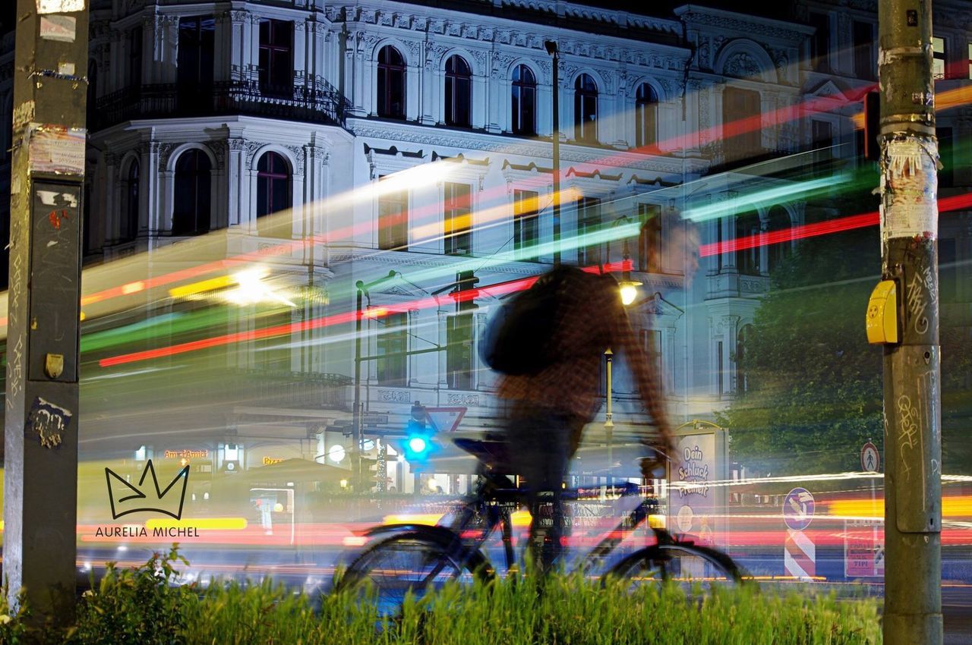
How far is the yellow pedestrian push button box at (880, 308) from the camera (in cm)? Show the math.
Endpoints: (881, 280), (882, 345)
Real size ≈ 32.0 cm
Size in pixels = √((882 − 881)² + (345 − 280)²) = 65 px
Focal length ≈ 1360 px
Distance = focal length × real size ÷ size in pixels = 1360 × 32.0 ÷ 65 = 669.5 cm
